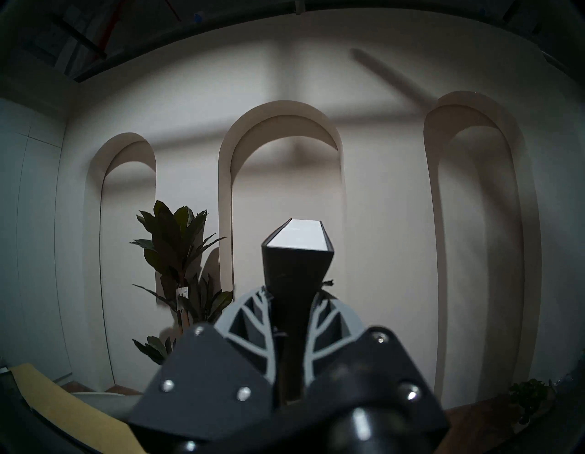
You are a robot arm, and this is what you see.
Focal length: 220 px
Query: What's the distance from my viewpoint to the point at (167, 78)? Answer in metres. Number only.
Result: 1.55
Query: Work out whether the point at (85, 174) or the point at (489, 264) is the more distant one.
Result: point at (85, 174)
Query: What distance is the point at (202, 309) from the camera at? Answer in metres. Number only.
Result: 1.31
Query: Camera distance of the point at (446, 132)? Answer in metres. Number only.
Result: 1.40
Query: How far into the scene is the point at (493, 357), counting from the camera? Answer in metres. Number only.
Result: 1.23
